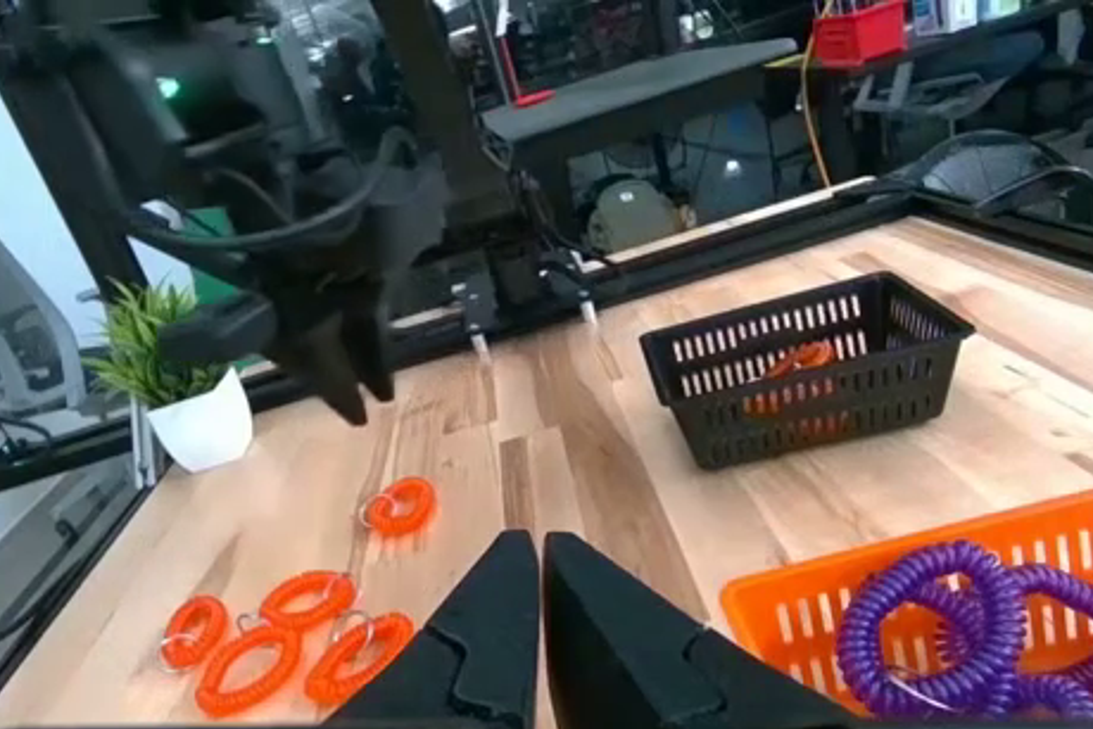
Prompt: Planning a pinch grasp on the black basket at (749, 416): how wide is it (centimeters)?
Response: 15.2 centimeters

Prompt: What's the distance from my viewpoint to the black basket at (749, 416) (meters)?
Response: 0.411 meters

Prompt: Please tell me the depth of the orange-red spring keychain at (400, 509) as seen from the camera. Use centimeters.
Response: 50.9 centimeters

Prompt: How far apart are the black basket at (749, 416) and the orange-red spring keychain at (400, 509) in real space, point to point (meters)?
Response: 0.227 meters

